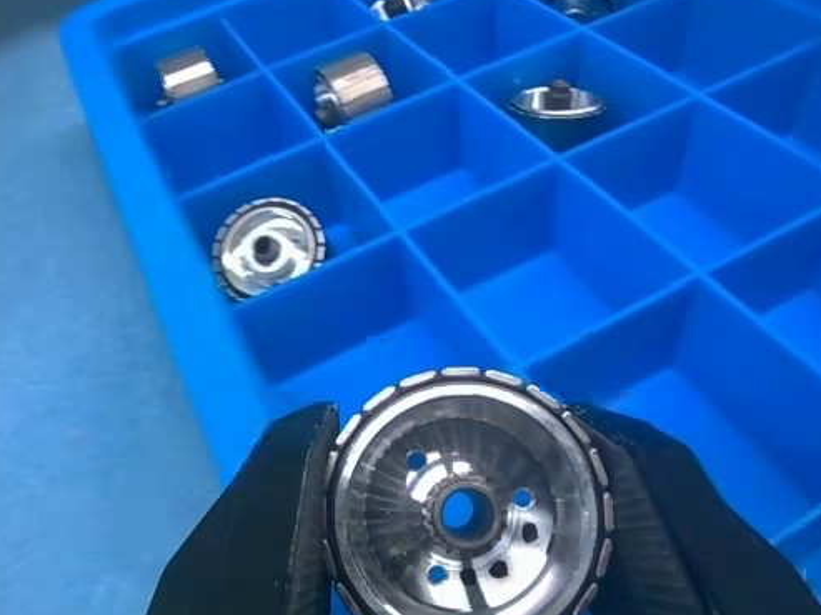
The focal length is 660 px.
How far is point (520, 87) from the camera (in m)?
0.23
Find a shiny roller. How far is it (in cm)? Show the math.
Position in the image: (467, 542)
Endpoints: (330, 518), (612, 518)
Span in the image = 612 − 330 = 282 px
Real span ≈ 3.4 cm
Distance from the camera = focal length × real span / span in the image = 660 × 3.4 / 282 = 8.0 cm
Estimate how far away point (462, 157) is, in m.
0.23
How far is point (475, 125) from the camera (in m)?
0.22
